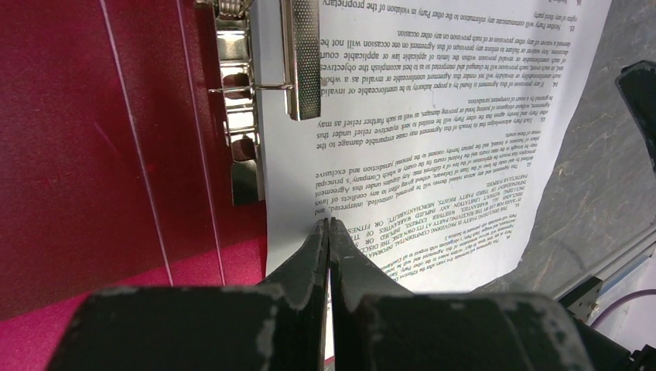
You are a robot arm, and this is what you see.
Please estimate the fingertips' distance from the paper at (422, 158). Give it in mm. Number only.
61

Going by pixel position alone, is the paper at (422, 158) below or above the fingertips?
above

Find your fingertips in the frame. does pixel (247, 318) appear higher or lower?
lower

